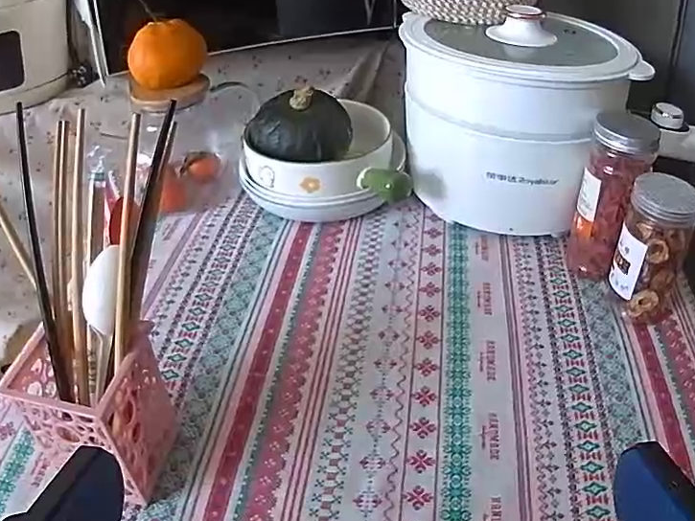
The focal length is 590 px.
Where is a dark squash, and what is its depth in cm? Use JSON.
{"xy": [311, 154], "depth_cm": 54.3}
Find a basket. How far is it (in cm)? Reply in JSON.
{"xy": [109, 408], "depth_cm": 29.0}
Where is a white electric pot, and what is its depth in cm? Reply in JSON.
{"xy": [512, 125], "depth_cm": 47.2}
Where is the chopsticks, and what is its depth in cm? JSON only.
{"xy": [76, 221], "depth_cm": 31.7}
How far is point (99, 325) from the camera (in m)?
0.316
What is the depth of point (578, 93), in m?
0.449
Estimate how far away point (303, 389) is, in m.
0.422
